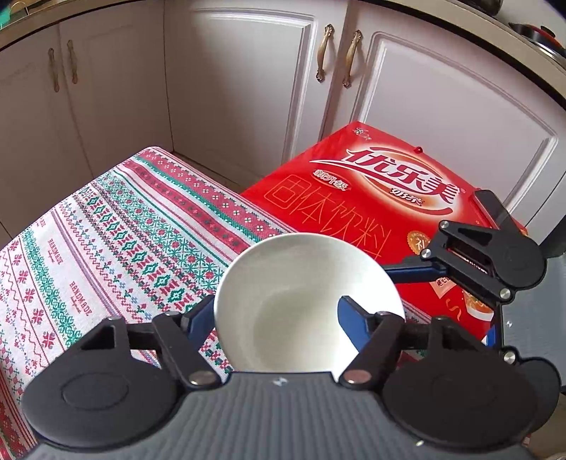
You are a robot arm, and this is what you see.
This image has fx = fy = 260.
Q: Taking the spot at pixel 138,277 as the closer one, how much farther is the spot at pixel 255,115? No need to be exact.
A: Along the optical axis, the spot at pixel 255,115 is offset behind the spot at pixel 138,277 by 0.50 m.
Q: Depth reading at the patterned tablecloth seen at 105,247? No need to be exact.
A: The distance between the lens and the patterned tablecloth seen at 105,247 is 0.21 m.
Q: distance the spot at pixel 461,317 and the patterned tablecloth seen at 105,247
No need to be exact.
A: The vector from the spot at pixel 461,317 to the patterned tablecloth seen at 105,247 has a length of 0.36 m.
Q: The spot at pixel 478,285: more than 0.06 m from the lens or not?
A: yes
Q: Depth-wise, which is further back, the spot at pixel 164,259 or the spot at pixel 202,105?
A: Between the spot at pixel 202,105 and the spot at pixel 164,259, the one that lies farther from the camera is the spot at pixel 202,105.
